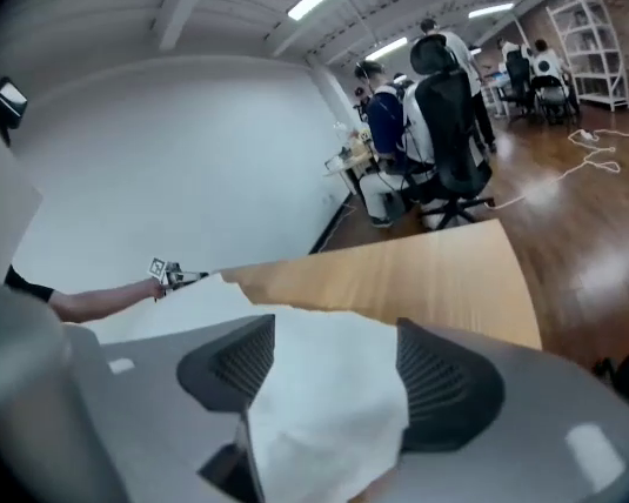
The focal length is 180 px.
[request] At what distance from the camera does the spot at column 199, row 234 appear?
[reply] roughly 125.5 cm
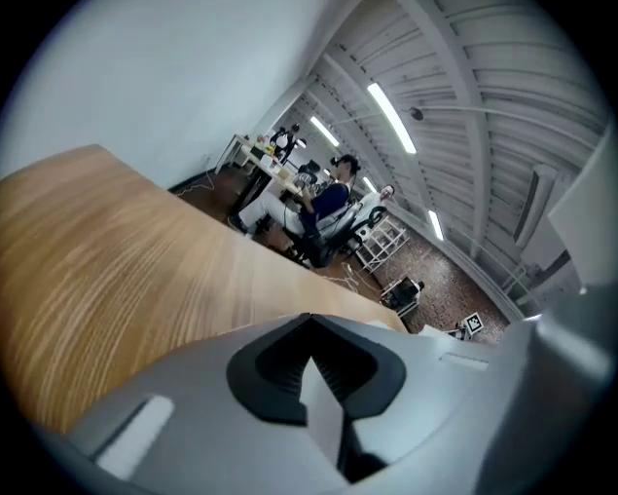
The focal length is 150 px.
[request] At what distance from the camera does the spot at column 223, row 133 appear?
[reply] roughly 142.1 cm
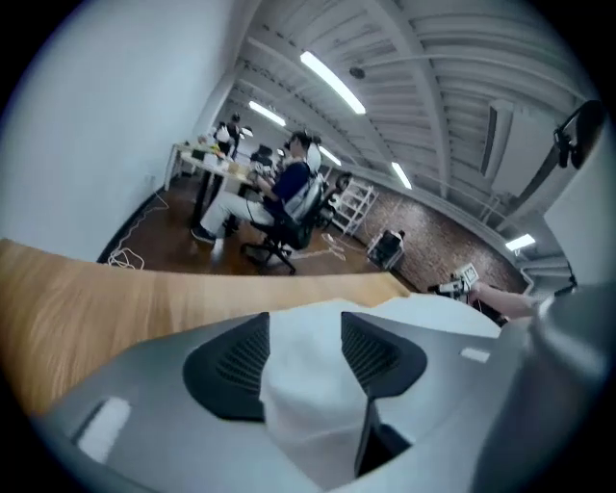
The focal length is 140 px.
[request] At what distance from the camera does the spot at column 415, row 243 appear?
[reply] roughly 389.0 cm
